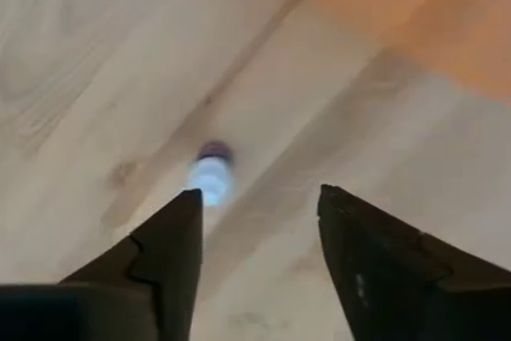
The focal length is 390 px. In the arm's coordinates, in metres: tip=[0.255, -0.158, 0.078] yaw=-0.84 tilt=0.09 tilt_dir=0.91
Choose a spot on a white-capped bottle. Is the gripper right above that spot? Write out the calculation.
White-capped bottle: at (212, 169)
Spot straight below the gripper: (245, 122)
Offset right in the picture ≈ -0.016 m
Offset up in the picture ≈ -0.021 m
Picture right, in the arm's axes = (cos(yaw), sin(yaw)) = (cos(-0.84), sin(-0.84)) = (0.667, -0.745)
Picture up, in the arm's axes = (-sin(yaw), cos(yaw)) = (0.745, 0.667)
Move = offset right × picture right + offset up × picture up = -0.016 × (0.667, -0.745) + (-0.021) × (0.745, 0.667) = (-0.026, -0.002) m
Goal = tip + move = (0.255, -0.158) + (-0.026, -0.002) = (0.229, -0.160) m
Length of the move = √((-0.026)² + (-0.002)²) = 0.026 m
Lined up (within 0.02 m)? 0.026 ≥ 0.02, so no
